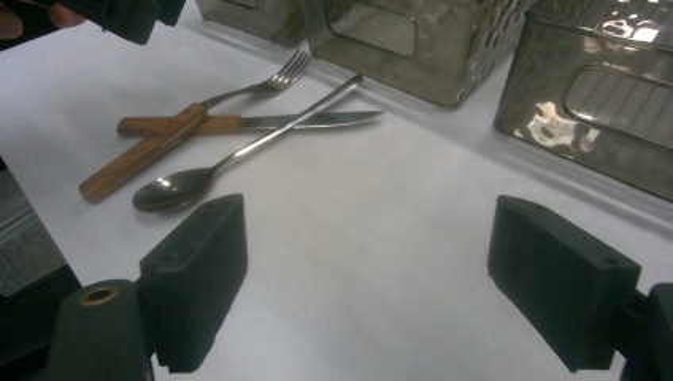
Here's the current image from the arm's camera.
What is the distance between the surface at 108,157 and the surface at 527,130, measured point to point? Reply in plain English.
That's roughly 29.2 centimetres.
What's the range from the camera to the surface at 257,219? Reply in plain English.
Maybe 20.6 centimetres.
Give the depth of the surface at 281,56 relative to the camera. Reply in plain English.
Estimated at 32.5 centimetres.
